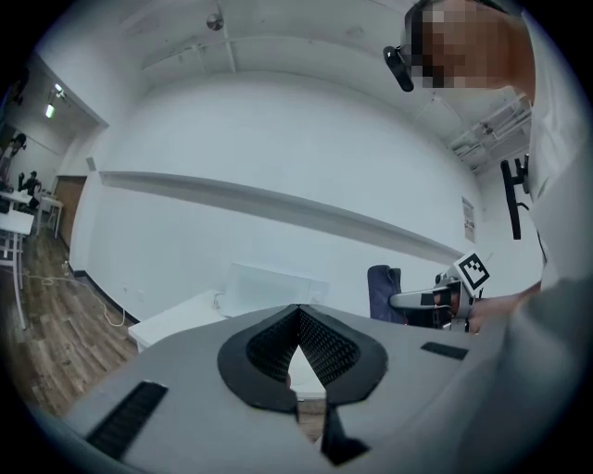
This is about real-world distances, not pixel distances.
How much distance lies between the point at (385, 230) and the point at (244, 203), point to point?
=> Just about 1224 mm.
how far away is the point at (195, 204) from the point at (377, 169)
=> The distance is about 1561 mm.
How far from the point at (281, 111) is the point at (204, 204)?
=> Roughly 1061 mm.
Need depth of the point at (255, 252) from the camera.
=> Looks like 1007 mm.
